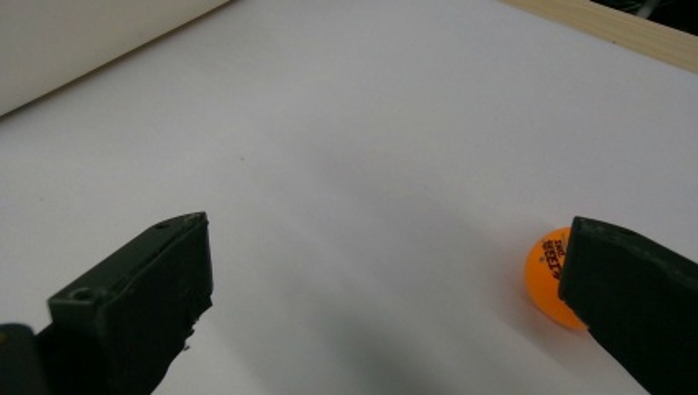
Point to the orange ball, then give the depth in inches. (550, 275), 5.2 inches
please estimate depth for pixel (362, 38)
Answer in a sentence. The camera is separated from pixel (362, 38) by 10.3 inches.
